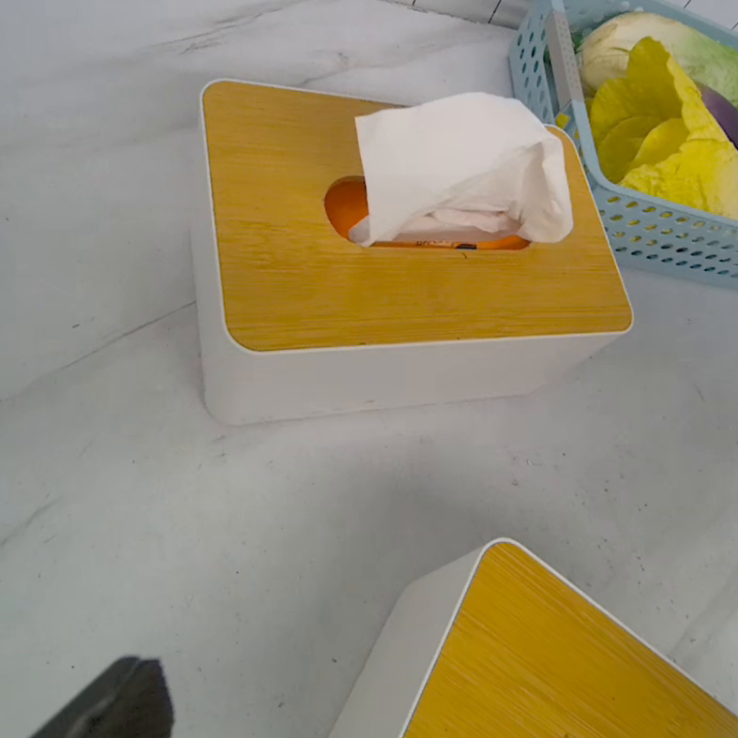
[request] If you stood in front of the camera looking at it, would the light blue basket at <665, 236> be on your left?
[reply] Yes
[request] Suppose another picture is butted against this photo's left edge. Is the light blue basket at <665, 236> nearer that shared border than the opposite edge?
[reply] No
